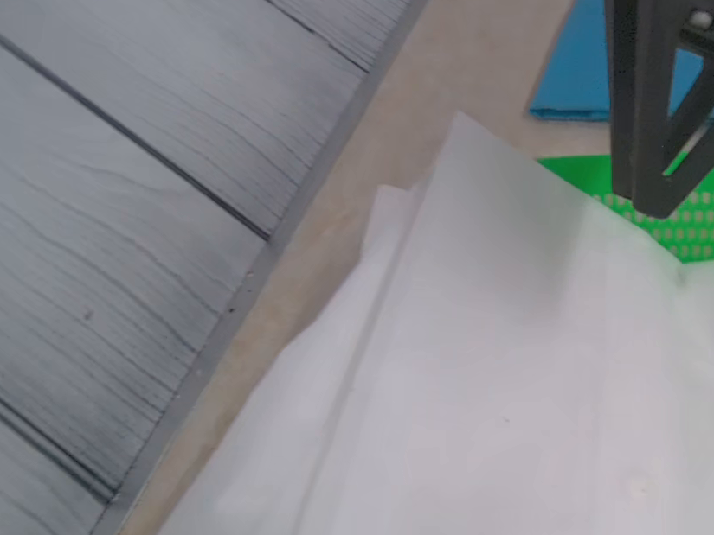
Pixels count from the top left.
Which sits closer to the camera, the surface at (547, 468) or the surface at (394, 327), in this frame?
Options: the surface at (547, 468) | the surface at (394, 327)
the surface at (547, 468)
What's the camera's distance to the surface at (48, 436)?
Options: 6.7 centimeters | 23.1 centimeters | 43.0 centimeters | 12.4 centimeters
43.0 centimeters
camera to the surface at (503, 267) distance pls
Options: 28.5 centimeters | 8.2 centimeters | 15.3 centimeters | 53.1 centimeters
28.5 centimeters
